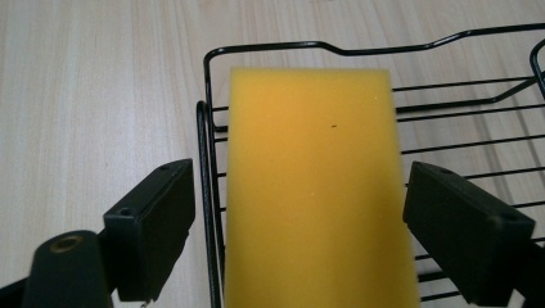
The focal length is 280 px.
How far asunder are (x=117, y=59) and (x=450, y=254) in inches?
8.26

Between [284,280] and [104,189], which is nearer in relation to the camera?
[284,280]

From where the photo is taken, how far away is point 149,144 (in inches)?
6.84

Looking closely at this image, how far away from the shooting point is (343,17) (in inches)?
8.02

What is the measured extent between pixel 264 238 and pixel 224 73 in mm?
124

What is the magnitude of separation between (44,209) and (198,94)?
0.372 ft

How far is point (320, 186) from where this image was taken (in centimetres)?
10.9

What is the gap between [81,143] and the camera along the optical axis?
0.172m

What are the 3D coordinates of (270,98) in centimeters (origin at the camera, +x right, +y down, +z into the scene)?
(0.0, -2.4, 11.7)

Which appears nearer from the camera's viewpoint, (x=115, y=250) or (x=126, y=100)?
(x=115, y=250)

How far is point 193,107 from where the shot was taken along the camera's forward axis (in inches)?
7.14

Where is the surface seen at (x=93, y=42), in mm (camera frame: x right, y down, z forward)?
(-122, -77, 189)

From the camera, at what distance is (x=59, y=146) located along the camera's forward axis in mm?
171

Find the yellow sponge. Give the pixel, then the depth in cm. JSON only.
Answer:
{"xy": [315, 186], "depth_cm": 10.9}

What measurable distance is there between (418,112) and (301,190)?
125 millimetres

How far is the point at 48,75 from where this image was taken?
182mm

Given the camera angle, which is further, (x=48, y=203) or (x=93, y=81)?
(x=93, y=81)

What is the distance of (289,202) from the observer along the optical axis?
0.107m
